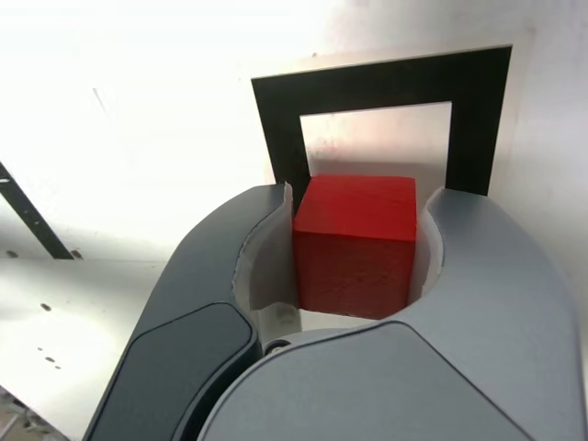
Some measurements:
distance from the point at <351, 121> to the point at <335, 251>? [millimeters]
Answer:
65 millimetres.
Order the point at <355, 95> and the red cube near <354, 241> by distance to the camera: which is closest?
Answer:
The red cube near <354, 241>.
How far is the point at <306, 35> from me, looking through this camera? [millimeters]
Answer:
136 millimetres.
Which one is farther, camera-wise: the point at <335, 251> or the point at <217, 168>?
Answer:
The point at <217, 168>.
Guess how far the point at <68, 401> is from the lens. [millimeters]
Answer:
477 millimetres.
